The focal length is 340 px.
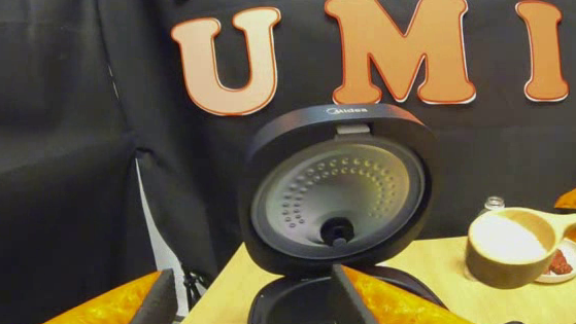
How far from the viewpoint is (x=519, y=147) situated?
0.695 m

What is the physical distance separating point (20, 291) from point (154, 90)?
29.80 inches

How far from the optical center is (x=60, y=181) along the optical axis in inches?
27.03

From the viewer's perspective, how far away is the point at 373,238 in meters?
0.413

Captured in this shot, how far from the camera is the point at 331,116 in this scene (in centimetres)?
28.9

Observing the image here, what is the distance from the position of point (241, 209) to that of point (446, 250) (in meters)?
0.596

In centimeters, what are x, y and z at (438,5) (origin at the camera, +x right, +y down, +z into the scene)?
(36.8, -39.9, 63.4)

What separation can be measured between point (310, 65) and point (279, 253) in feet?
1.738

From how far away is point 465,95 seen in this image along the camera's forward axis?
2.262ft

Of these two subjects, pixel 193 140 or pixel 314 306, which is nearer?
pixel 314 306

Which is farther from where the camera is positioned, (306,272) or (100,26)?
(100,26)

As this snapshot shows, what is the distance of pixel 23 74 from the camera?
58.4 cm

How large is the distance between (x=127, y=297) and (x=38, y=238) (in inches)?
28.96

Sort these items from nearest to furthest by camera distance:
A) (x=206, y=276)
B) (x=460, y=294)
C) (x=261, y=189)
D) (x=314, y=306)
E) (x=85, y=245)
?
(x=261, y=189) → (x=314, y=306) → (x=460, y=294) → (x=85, y=245) → (x=206, y=276)

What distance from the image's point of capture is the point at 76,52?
0.761 meters

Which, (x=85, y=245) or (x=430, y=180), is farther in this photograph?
(x=85, y=245)

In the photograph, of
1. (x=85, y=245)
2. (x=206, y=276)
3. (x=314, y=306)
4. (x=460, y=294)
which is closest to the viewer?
(x=314, y=306)

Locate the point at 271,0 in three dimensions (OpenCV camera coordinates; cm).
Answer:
(-3.0, -45.4, 72.9)

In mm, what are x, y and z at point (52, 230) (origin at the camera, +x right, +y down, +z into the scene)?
(-570, 209, 647)

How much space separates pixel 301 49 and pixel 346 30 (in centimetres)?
12.3

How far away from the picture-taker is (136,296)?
113 mm

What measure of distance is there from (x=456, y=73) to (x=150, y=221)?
107.1cm

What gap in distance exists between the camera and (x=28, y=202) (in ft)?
1.915
